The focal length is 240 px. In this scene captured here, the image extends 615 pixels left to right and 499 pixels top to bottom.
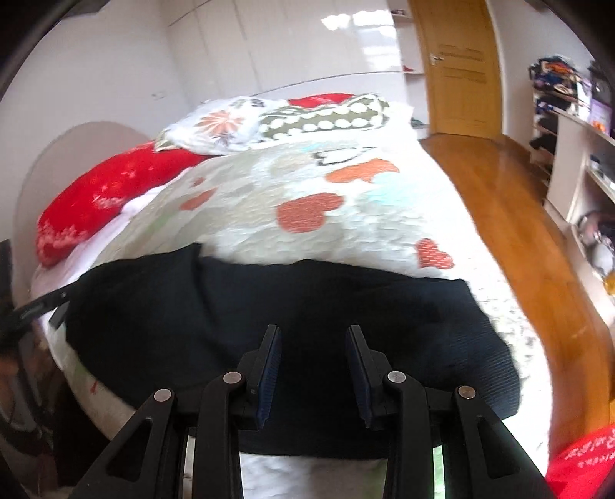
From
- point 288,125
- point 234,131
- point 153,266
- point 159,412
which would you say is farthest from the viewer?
point 234,131

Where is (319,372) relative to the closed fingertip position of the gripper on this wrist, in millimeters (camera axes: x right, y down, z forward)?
(5, 24, 6)

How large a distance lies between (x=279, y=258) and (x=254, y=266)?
4.0 cm

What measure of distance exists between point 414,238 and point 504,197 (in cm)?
148.0

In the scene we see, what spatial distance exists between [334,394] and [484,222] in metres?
1.271

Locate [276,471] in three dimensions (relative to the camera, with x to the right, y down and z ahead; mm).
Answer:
(-19, 120, 104)

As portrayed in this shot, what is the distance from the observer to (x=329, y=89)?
1612mm

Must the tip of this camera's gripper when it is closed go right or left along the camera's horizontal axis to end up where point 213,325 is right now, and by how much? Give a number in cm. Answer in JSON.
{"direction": "left", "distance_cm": 7.6}

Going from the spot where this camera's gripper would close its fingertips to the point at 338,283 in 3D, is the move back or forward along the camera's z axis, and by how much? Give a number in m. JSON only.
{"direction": "forward", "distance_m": 0.052}

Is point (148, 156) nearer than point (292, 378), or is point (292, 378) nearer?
point (292, 378)

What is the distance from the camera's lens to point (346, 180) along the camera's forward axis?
0.325 meters

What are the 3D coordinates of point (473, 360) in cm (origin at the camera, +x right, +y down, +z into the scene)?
(9.6, 5.1, 10.7)

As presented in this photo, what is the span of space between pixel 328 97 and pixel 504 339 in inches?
51.40

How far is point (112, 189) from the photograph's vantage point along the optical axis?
2.063 ft

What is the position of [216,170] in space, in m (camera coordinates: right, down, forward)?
(-0.254, -0.281, 0.573)

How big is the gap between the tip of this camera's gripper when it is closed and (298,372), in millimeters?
27

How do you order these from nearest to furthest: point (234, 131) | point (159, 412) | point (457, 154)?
point (159, 412) → point (234, 131) → point (457, 154)

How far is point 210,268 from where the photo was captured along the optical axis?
0.717 ft

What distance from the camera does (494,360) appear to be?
0.335 feet

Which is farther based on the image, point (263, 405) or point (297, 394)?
point (297, 394)

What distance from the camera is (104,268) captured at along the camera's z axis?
255mm

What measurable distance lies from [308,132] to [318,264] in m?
0.599

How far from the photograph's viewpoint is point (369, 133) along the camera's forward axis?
531 millimetres

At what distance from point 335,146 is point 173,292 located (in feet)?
1.520

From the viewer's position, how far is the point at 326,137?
0.578 metres

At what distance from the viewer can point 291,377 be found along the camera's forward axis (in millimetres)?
136

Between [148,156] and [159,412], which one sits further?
[148,156]
